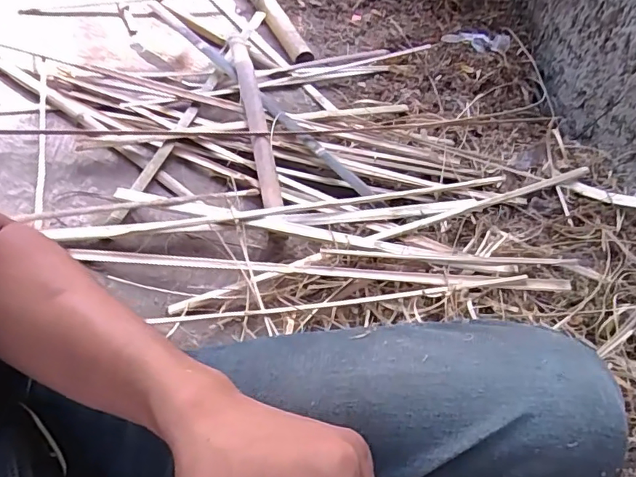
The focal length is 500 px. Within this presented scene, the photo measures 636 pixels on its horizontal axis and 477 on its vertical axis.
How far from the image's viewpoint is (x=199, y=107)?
121.6 centimetres

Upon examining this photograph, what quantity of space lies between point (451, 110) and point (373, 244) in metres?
0.556

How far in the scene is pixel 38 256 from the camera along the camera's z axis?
0.362 metres

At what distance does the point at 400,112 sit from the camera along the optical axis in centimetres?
131.5

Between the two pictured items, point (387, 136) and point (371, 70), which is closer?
point (387, 136)

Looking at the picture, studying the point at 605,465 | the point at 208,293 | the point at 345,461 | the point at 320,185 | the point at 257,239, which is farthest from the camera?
the point at 320,185

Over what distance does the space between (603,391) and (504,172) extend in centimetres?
92.9

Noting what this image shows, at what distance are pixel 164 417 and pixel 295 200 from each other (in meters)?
0.807

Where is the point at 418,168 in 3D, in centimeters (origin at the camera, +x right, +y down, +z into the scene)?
(23.3, -16.3, 114.1)

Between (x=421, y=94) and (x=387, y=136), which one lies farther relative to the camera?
(x=421, y=94)

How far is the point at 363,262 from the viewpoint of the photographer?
3.061 ft

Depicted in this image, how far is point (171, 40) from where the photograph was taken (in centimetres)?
142.1

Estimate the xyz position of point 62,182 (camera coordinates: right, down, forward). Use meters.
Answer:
(-0.515, -0.114, 1.036)

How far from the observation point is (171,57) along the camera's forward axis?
54.56 inches

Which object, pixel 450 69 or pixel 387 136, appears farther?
pixel 450 69

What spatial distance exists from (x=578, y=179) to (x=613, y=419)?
949 millimetres

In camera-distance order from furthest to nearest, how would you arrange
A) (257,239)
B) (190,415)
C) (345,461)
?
1. (257,239)
2. (190,415)
3. (345,461)

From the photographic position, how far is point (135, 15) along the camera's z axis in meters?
1.497

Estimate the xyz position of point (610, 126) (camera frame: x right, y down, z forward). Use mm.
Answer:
(711, -271, 1171)

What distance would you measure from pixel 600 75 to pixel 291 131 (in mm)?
800

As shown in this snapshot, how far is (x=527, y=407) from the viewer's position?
283mm

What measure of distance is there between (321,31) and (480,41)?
0.519m

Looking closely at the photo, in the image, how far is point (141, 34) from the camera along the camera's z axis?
1.475m
